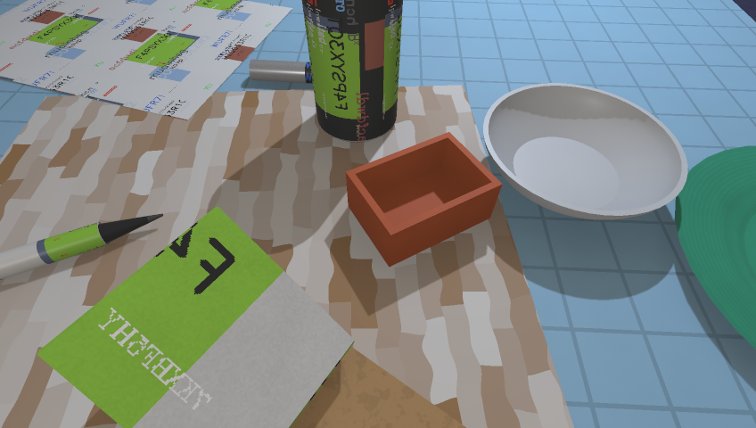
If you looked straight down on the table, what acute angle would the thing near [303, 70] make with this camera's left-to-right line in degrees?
4 degrees

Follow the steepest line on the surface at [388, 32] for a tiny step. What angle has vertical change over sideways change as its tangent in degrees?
90 degrees

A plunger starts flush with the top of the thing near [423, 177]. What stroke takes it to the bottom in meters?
0.03 meters

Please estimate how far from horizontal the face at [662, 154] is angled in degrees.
57 degrees

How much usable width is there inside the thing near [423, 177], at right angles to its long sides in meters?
0.05 meters

